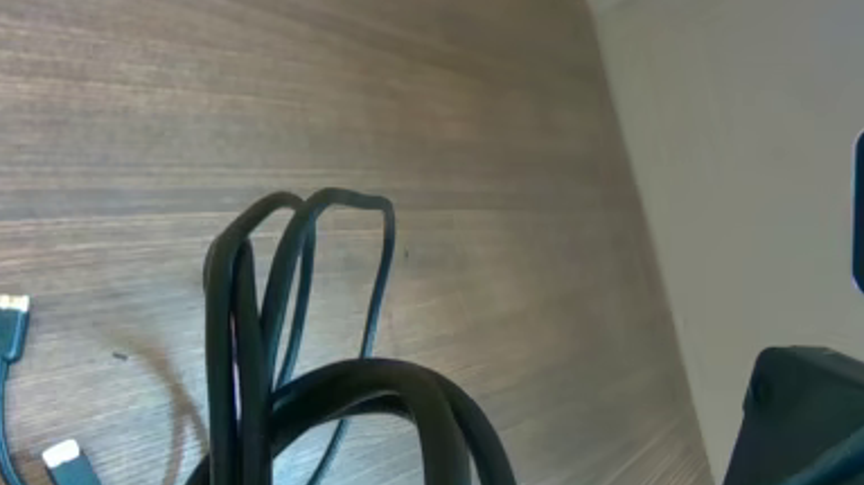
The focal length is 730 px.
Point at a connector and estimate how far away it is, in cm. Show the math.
Location: (5, 325)
Edge pixels: (2, 358), (8, 295)
Apparent span = √((8 − 2)² + (358 − 295)²) = 63 px
Actual span ≈ 2.6 cm
Depth = focal length × actual span / apparent span = 730 × 2.6 / 63 = 30.1 cm
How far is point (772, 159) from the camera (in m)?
0.767
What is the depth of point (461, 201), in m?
0.570
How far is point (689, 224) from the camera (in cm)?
82.8
